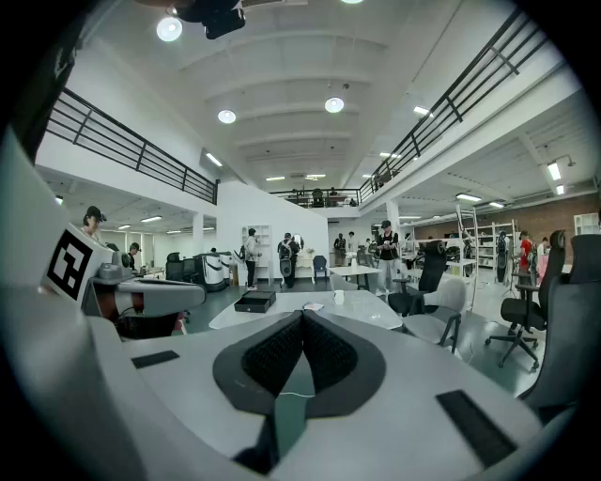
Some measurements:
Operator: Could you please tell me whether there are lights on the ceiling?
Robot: Yes, there are several lights on the ceiling.
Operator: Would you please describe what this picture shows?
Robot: A wide fisheye view from a gripper shows a bright, white, open workspace with tables, office chairs, shelves, several people and a railed upper level.
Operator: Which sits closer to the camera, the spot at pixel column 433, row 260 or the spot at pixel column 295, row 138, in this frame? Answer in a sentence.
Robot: Between the spot at pixel column 295, row 138 and the spot at pixel column 433, row 260, the nearer to the camera turns out to be the spot at pixel column 433, row 260.
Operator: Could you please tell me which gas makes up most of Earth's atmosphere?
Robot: Nitrogen
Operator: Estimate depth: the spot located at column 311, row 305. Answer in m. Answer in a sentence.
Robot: Relative to the camera, the spot located at column 311, row 305 sits at a depth of 1.02m.
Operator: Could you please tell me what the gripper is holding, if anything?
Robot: Nothing, it appears empty.
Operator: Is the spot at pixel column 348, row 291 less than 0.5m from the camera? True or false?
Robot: False.
